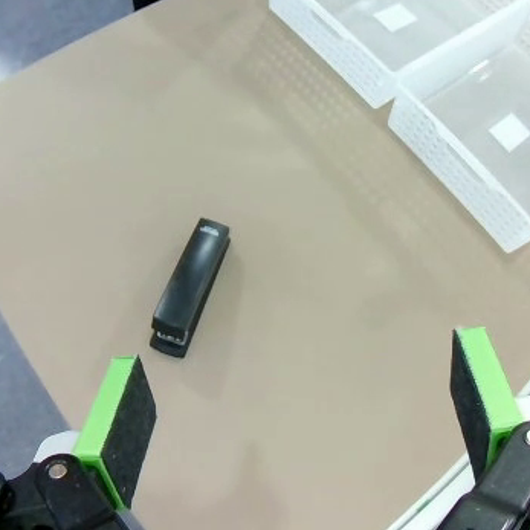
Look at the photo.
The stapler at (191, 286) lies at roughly 44.5 centimetres from the camera.
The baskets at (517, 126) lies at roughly 61.1 centimetres from the camera.
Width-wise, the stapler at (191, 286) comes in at 3.4 centimetres.
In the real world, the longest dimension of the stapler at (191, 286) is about 11.9 centimetres.
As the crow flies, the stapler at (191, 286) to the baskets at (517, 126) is 43.8 centimetres.
